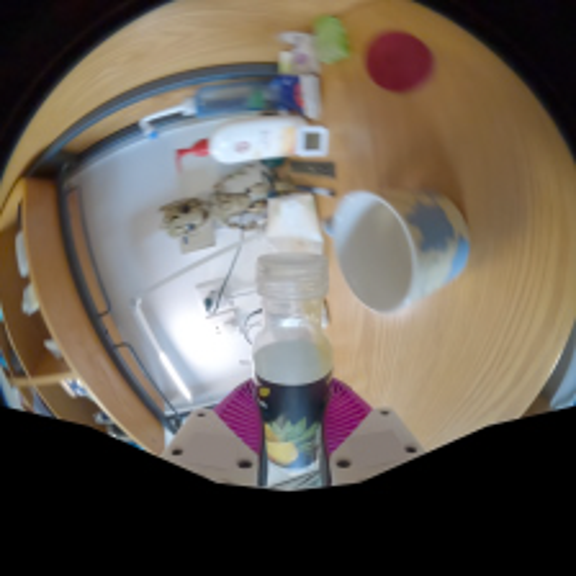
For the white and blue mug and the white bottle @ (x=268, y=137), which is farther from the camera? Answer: the white bottle
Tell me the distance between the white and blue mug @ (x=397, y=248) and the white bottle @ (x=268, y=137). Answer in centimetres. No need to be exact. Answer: approx. 24 centimetres
